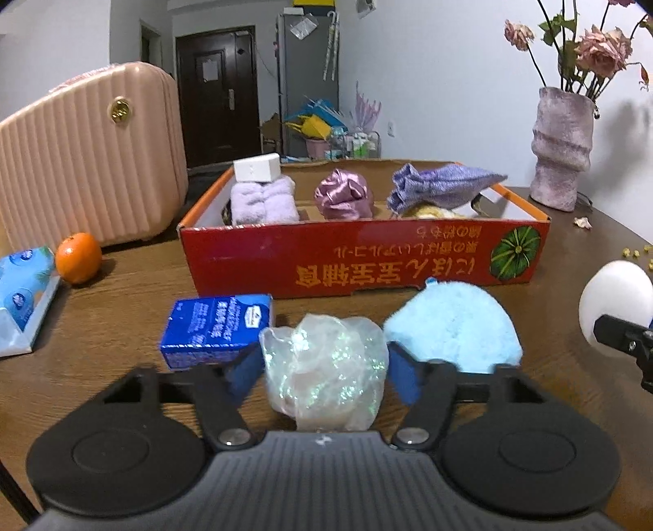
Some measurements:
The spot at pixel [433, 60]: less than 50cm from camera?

No

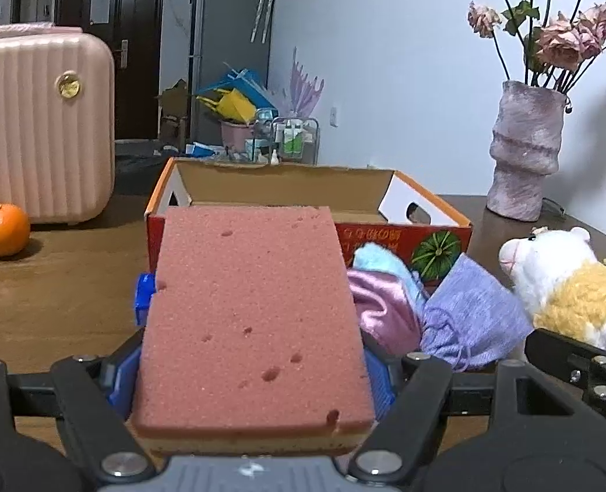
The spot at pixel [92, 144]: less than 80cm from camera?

Yes

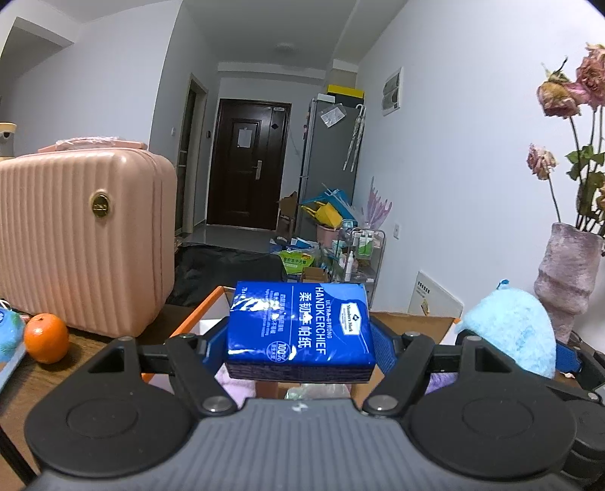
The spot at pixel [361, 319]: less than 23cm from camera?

Yes

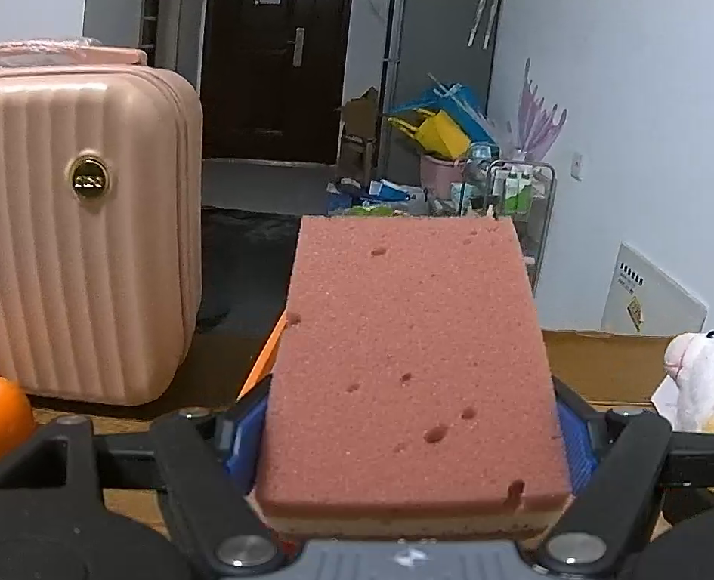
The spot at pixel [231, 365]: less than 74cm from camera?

Yes

